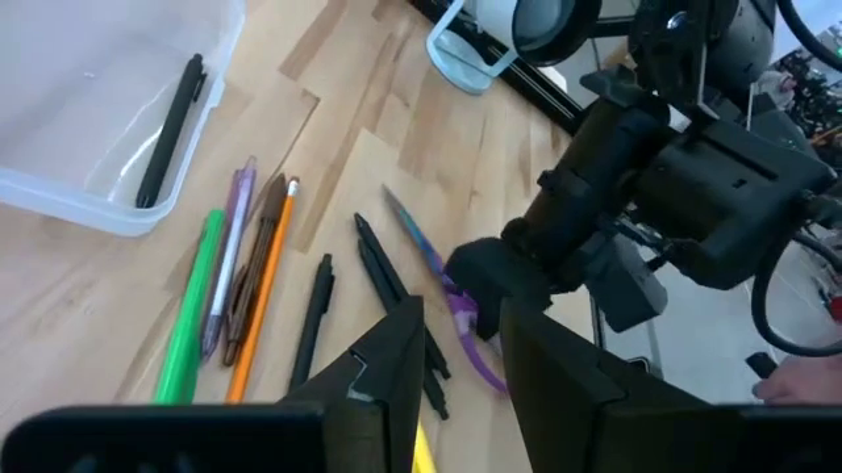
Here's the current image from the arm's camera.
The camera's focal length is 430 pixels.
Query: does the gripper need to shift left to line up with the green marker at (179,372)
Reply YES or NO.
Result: YES
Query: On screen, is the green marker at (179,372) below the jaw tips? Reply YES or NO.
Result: YES.
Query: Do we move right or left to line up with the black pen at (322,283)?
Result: Going by the photo, left.
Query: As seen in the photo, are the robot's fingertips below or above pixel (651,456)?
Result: The robot's fingertips appear above pixel (651,456) in the photo.
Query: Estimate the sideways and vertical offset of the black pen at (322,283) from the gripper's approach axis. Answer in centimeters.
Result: Move the gripper 8.6 centimeters left and 8.1 centimeters down.
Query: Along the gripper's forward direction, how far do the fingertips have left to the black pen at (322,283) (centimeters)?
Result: Around 19.1 centimeters forward.
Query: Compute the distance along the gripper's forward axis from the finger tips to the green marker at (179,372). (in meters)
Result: Close to 0.104 meters.
